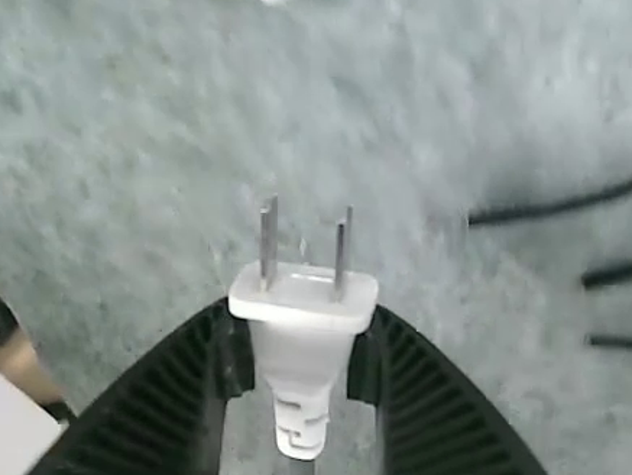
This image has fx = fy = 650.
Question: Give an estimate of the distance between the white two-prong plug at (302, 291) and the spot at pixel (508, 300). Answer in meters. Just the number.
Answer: 0.126

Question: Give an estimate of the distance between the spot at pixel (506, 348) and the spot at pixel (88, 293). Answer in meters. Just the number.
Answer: 0.151

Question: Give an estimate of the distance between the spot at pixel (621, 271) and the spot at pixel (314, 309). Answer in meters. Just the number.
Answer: 0.143

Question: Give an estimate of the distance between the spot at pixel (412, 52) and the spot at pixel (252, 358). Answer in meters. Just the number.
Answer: 0.108

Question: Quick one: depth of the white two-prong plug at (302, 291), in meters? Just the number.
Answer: 0.123

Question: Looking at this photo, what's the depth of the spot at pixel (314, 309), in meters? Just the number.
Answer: 0.119

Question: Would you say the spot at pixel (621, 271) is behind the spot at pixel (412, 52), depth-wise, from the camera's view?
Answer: yes

